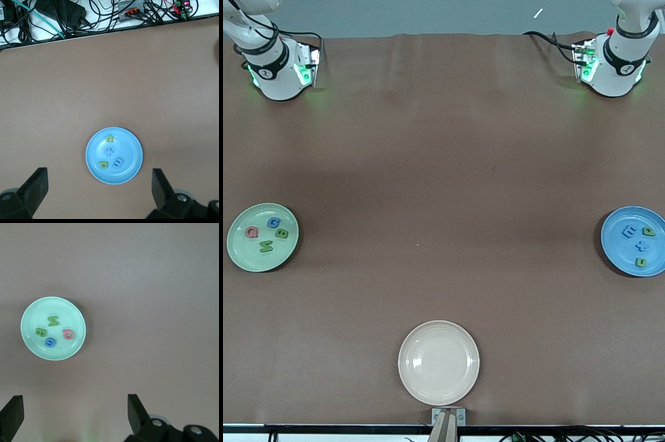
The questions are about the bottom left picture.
Looking at the gripper, is the green plate at column 32, row 318 off to its left or its right? Reply in plain English. Left for the green plate at column 32, row 318.
How far does the arm still need to advance before the fingertips are even with the green plate at column 32, row 318? Reply in plain English. 393 millimetres in the pointing direction.
